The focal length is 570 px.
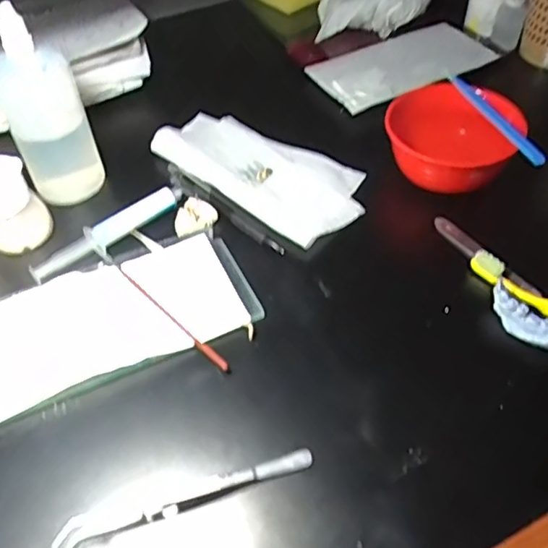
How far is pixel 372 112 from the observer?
56.5 cm

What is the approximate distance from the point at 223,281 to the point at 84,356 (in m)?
0.111

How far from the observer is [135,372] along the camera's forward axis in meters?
0.385

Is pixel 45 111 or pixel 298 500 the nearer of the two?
pixel 298 500

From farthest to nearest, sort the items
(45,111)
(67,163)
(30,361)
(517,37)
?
(517,37) → (67,163) → (45,111) → (30,361)

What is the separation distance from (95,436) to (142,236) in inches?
6.51

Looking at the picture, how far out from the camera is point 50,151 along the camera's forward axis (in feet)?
1.580

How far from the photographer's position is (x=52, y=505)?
1.090 feet

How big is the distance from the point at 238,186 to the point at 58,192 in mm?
160

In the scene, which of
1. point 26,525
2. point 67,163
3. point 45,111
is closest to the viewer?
point 26,525

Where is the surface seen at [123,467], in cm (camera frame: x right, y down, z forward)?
(-9.1, 11.7, 34.6)

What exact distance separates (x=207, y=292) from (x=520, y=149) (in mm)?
268

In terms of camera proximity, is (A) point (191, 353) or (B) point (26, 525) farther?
(A) point (191, 353)

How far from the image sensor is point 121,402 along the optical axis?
0.372 meters

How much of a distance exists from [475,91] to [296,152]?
0.536 feet

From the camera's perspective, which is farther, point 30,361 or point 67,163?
point 67,163

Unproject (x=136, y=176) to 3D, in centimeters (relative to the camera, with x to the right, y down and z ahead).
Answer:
(-14.9, -10.6, 61.9)

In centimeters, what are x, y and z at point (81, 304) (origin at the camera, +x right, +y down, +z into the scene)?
(-14.1, 2.3, 42.0)

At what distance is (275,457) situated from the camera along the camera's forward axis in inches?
13.65

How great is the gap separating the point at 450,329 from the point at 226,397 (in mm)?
163

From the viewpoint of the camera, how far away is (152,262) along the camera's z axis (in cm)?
44.2

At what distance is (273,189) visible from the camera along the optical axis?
50.0 centimetres

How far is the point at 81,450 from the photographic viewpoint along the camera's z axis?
13.88 inches
